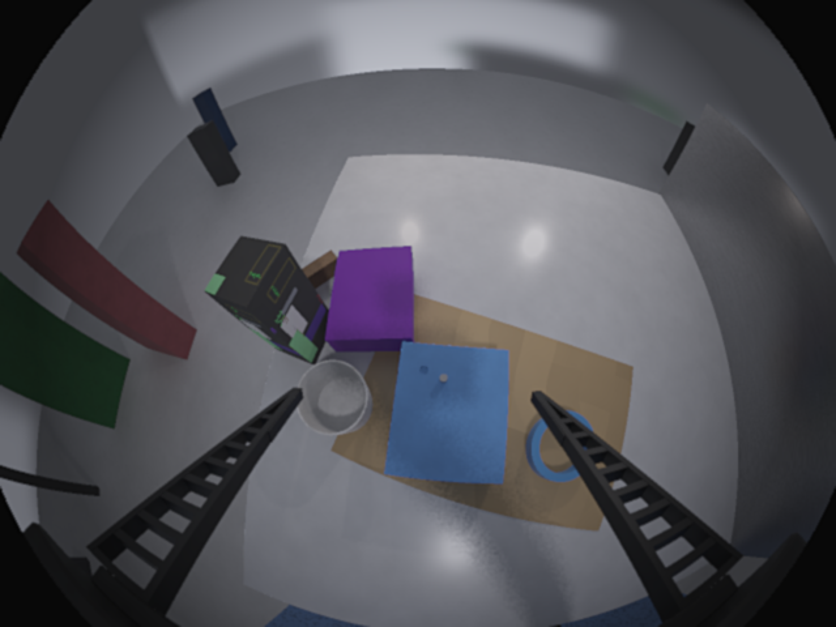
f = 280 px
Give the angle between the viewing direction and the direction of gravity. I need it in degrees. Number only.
27
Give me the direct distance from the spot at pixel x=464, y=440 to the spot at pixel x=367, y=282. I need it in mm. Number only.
254
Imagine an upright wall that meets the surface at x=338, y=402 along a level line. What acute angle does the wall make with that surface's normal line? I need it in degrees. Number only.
0
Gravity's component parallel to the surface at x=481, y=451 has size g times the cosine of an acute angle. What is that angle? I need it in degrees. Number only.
90
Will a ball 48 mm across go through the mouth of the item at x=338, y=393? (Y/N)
Y.
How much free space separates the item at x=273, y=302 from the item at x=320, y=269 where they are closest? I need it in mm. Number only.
33
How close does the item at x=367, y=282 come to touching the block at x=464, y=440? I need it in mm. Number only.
6
